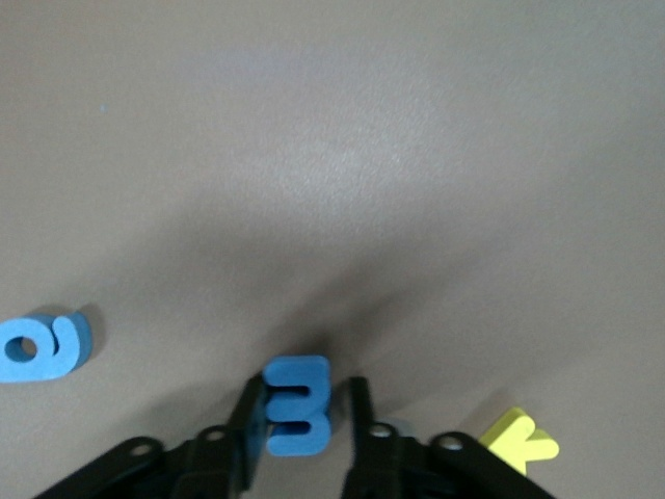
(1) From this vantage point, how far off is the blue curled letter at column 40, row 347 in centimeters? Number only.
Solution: 14.4
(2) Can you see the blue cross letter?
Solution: No.
